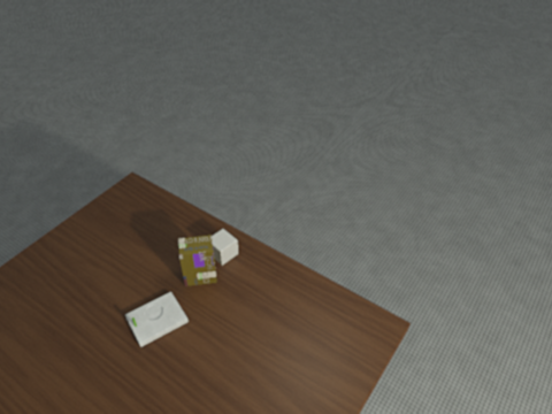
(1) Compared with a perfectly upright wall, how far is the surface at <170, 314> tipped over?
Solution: ~90 degrees
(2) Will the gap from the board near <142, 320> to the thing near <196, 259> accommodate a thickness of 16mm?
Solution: Yep
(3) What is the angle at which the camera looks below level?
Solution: ~45 degrees
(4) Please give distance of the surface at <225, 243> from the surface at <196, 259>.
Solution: ~95mm
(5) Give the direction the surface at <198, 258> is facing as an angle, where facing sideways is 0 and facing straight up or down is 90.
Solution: ~2 degrees
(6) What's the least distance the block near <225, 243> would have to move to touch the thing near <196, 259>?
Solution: ~12mm
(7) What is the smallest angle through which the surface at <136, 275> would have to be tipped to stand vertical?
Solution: ~90 degrees
